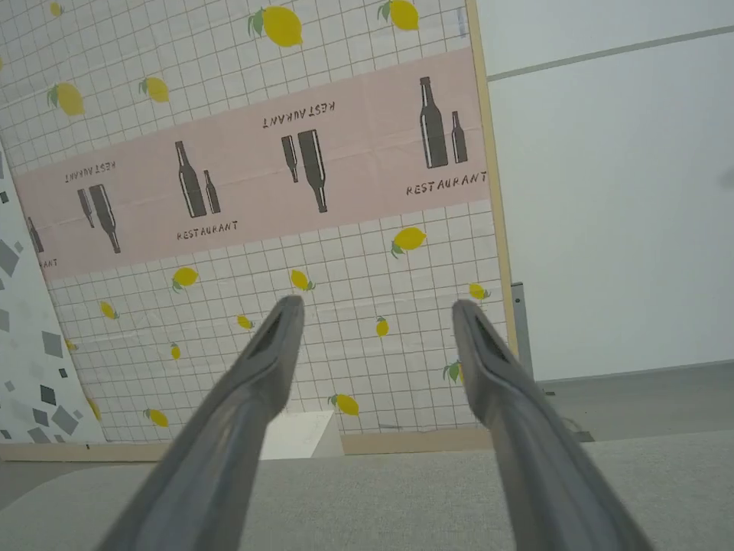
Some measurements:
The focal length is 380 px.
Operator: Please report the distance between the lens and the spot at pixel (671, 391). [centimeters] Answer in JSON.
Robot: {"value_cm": 87.7}
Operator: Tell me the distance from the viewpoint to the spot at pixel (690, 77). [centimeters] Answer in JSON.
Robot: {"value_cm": 73.7}
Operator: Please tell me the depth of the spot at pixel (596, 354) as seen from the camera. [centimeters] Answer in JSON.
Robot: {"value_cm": 89.1}
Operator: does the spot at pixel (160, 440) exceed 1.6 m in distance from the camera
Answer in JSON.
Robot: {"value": false}
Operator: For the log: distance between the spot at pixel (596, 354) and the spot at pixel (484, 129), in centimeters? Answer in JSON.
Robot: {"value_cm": 59.5}
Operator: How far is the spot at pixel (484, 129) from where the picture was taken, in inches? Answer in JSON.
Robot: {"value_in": 27.5}
